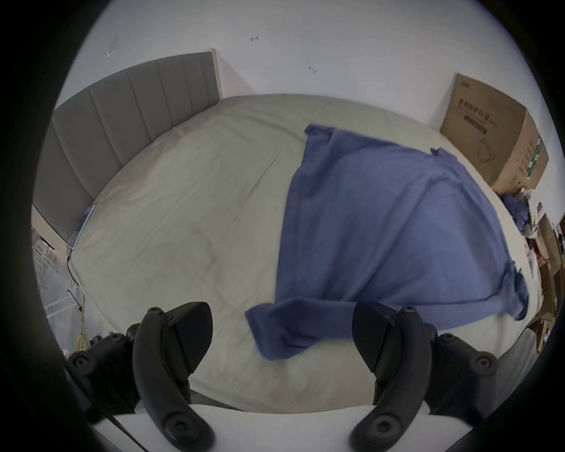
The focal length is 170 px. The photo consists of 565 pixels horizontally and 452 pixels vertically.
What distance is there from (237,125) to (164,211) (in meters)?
0.36

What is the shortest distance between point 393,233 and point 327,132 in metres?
0.25

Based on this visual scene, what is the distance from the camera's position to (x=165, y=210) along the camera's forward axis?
235mm

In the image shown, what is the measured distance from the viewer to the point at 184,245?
0.632ft

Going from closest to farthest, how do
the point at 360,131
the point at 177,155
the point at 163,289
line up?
the point at 163,289, the point at 177,155, the point at 360,131

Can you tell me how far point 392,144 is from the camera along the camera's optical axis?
36.0 cm

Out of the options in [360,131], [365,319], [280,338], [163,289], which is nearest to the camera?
[365,319]

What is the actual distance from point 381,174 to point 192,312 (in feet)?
1.14

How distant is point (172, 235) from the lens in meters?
0.20

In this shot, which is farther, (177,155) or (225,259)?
(177,155)

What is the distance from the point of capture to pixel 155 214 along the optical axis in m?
0.23

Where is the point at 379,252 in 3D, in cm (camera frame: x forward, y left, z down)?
(17.5, -11.4, 3.1)

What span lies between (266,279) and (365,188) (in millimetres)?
211

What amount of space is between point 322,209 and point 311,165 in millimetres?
96

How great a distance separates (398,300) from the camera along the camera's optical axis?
0.447 ft

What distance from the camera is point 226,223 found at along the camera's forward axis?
214mm

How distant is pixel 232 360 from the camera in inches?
4.53

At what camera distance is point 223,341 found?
0.415 feet

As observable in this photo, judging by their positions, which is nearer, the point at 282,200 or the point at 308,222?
the point at 308,222

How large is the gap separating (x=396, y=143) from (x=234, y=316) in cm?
56.7

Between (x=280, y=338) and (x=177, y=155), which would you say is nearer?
(x=280, y=338)

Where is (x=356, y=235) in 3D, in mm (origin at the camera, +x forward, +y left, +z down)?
(195, -92, 11)

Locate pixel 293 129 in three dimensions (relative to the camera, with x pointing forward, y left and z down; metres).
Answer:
(0.396, -0.027, -0.258)
